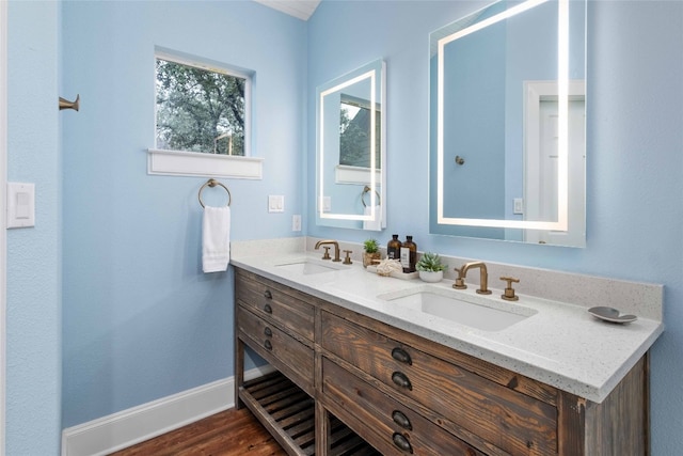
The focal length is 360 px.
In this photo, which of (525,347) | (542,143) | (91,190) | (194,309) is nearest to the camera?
(525,347)

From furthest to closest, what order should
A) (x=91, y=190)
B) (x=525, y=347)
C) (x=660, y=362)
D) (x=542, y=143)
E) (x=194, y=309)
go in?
1. (x=194, y=309)
2. (x=91, y=190)
3. (x=542, y=143)
4. (x=660, y=362)
5. (x=525, y=347)

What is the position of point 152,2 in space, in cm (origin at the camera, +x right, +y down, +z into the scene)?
(-95, -113, 180)

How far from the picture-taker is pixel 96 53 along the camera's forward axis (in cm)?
166

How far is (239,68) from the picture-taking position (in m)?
2.13

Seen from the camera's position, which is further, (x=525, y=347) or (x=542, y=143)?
(x=542, y=143)

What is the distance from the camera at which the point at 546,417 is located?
0.73m

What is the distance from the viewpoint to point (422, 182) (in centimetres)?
165

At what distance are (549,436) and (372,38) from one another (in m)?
1.85

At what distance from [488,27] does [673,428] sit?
1.43 metres

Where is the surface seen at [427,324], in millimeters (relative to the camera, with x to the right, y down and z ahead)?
(229, 256, 954)

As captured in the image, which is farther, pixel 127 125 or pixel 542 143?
pixel 127 125

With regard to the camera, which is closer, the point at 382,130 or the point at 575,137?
the point at 575,137

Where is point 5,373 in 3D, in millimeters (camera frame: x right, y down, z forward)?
(-803, 347, 856)

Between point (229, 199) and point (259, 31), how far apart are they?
40.9 inches

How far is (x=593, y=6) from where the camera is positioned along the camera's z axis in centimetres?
111

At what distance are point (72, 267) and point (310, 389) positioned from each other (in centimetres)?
121

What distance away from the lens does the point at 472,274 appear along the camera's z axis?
1429mm

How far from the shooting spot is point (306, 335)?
146 cm

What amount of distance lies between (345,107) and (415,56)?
0.53 m

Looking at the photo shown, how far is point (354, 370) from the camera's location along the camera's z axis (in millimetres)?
1215

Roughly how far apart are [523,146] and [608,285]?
53 cm

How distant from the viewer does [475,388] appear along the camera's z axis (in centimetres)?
85
